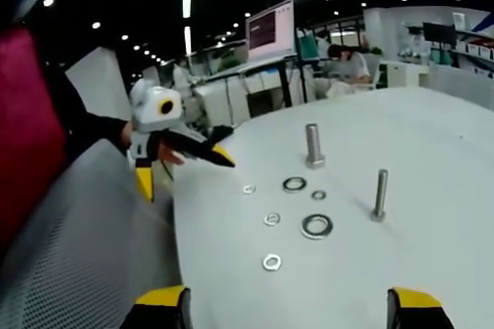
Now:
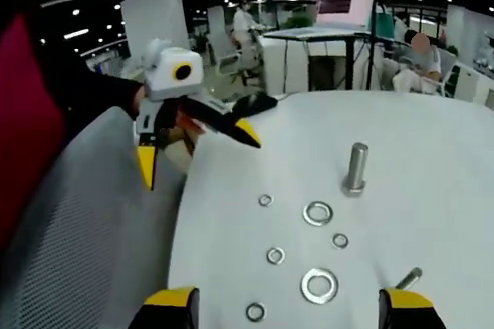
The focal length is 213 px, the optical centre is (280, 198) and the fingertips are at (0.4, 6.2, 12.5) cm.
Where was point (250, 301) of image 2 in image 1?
[263, 256]
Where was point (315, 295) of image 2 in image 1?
[314, 233]
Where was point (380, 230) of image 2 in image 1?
[347, 181]
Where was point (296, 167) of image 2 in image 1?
[266, 163]
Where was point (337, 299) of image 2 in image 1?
[334, 230]
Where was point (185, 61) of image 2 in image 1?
[168, 97]
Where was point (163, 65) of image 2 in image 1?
[150, 101]
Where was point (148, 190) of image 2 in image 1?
[148, 202]
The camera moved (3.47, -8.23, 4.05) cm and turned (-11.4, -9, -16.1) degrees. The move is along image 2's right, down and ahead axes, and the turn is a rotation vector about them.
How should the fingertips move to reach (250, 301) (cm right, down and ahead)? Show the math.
Match in image 1: (263, 256)
Lens distortion: too large to triangulate
Depth: about 18.3 cm
Right of the camera: about -2.8 cm
Down from the camera: about 9.7 cm
From the fingertips = (right, down, depth) - fingertips = (-2.8, 9.7, 18.3) - (0.4, 6.2, 12.5) = (-3.2, 3.5, 5.8) cm
If I closed now, would that point be between the fingertips? no
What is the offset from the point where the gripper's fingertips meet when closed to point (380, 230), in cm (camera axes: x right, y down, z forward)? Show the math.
Match in image 1: (347, 181)
Lens distortion: small
With the camera's turn undone = (347, 181) rotated by (11.4, 9, 16.1) degrees = (397, 161)
Shift in y = 161 - 230 = -69 px
Pixels from centre = 161 - 198 = -37 px
Depth = (focal length * move down - pixels from centre * move ahead) / shift = (213 * (-8.23) - (-37) * 4.05) / (-69) = (-1752.99 - (-149.85)) / (-69) = -1603.14 / (-69) = 23.2 cm
Right of the camera: about 11.9 cm
Down from the camera: about 3.8 cm
From the fingertips = (right, down, depth) - fingertips = (11.9, 3.8, 23.2) - (0.4, 6.2, 12.5) = (11.5, -2.4, 10.7) cm
If I closed now, would that point be between the fingertips? no
